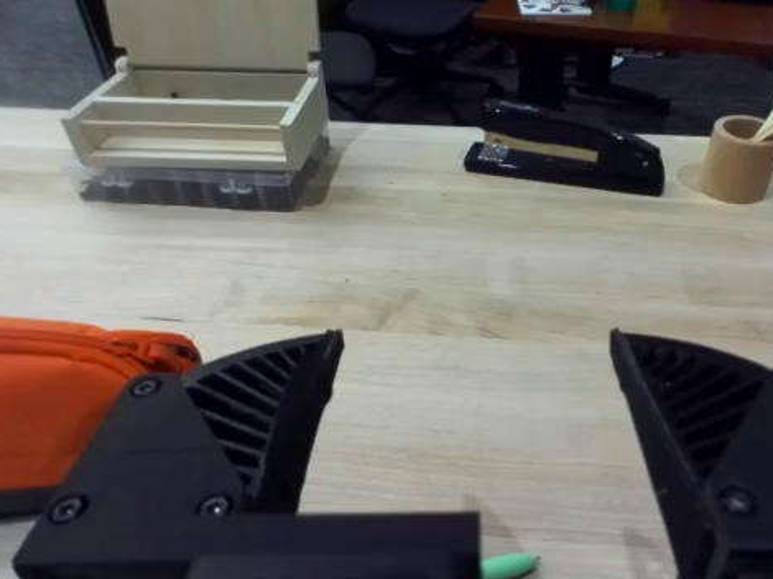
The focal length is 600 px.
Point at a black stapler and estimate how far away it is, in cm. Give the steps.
Location: (541, 147)
Edge pixels: (486, 136), (660, 159)
Span in pixels = sqrt((660 - 486)^2 + (159 - 136)^2) = 176 px
Real span: about 15.8 cm
Depth = focal length * real span / span in pixels = 600 * 15.8 / 176 = 53.9 cm
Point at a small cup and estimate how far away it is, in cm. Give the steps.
Location: (739, 163)
Edge pixels: (729, 201), (753, 117)
Span in pixels = sqrt((753 - 729)^2 + (201 - 117)^2) = 87 px
Real span: about 7.8 cm
Depth = focal length * real span / span in pixels = 600 * 7.8 / 87 = 53.8 cm
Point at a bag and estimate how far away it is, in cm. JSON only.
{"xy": [33, 375], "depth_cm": 26.6}
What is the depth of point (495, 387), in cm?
37.2
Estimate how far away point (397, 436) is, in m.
0.34
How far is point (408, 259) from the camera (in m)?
0.47
